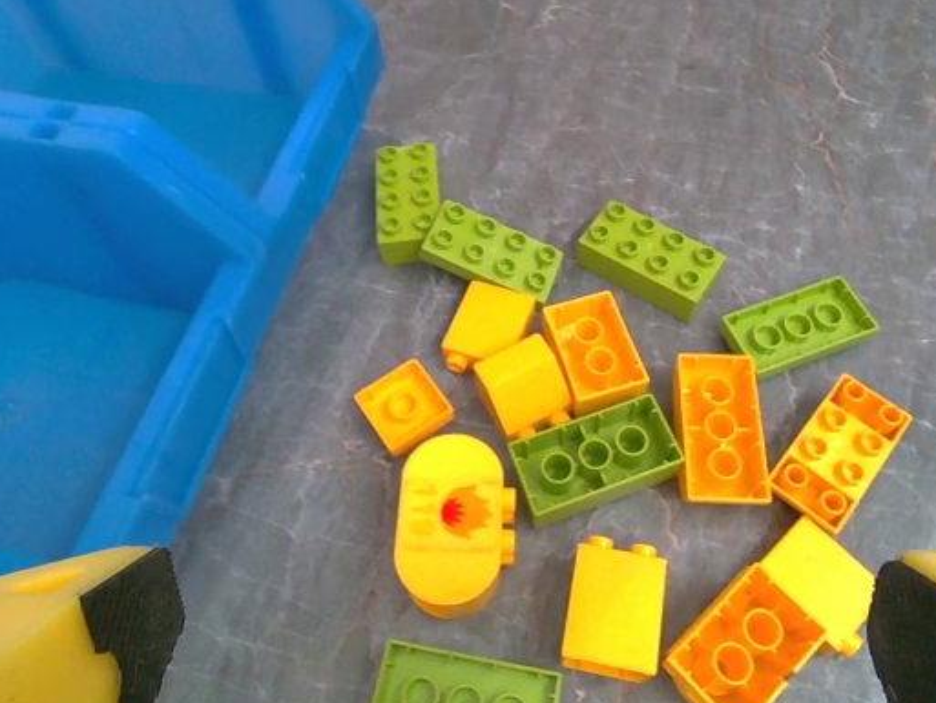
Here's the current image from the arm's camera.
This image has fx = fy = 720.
[request] Should I advise someone starting from the lime green square lego near (814, 320) to search to the left in the image for the small green brick near (471, 243)?
[reply] yes
[request] Picture this frame reflected across its vertical center line. On which side of the lime green square lego near (814, 320), left or right, does the small green brick near (471, 243) land?
[reply] right
